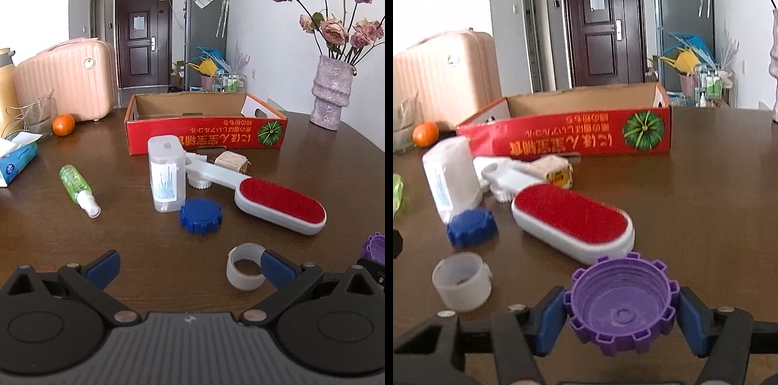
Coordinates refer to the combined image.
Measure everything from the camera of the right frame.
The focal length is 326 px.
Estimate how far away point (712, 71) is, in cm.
184.6
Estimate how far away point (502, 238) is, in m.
0.307
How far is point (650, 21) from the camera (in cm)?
412.5
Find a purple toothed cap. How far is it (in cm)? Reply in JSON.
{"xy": [621, 306], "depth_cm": 14.2}
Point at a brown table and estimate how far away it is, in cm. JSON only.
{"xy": [774, 208], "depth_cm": 32.6}
